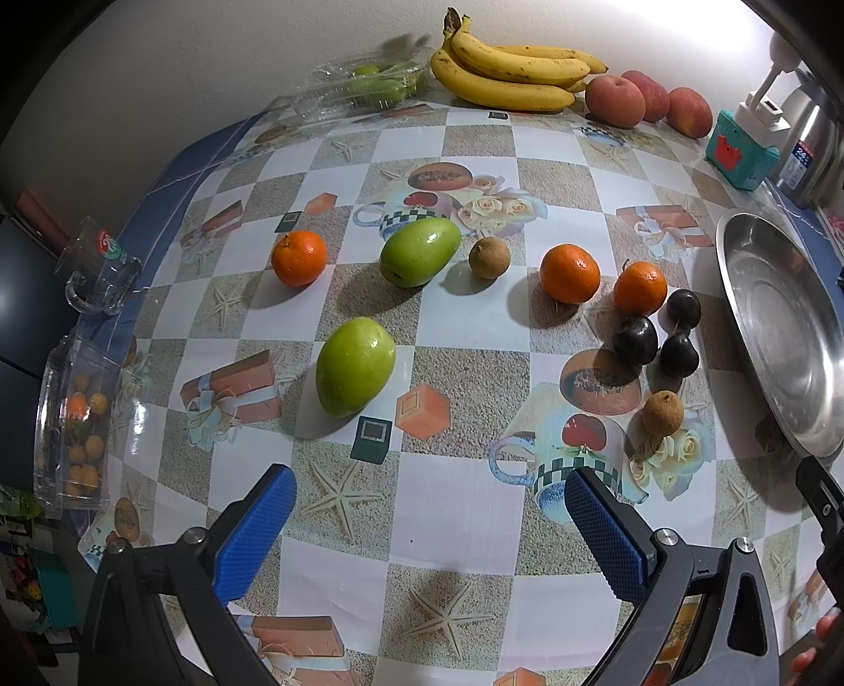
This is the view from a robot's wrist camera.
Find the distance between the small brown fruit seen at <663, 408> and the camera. Looks like 137 mm.
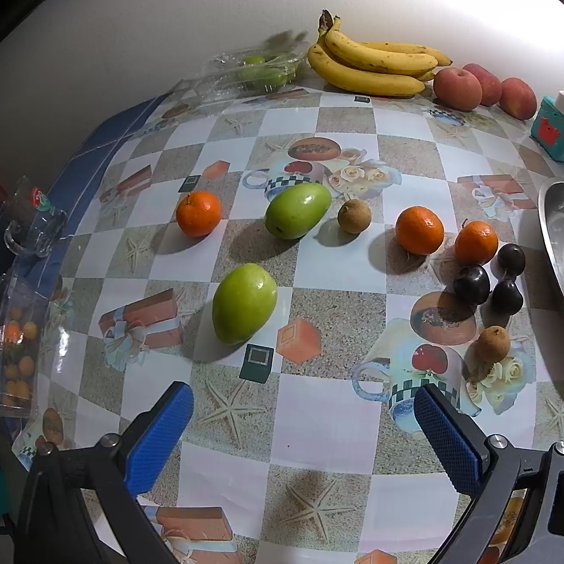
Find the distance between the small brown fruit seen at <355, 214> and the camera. Looks like 181 mm.
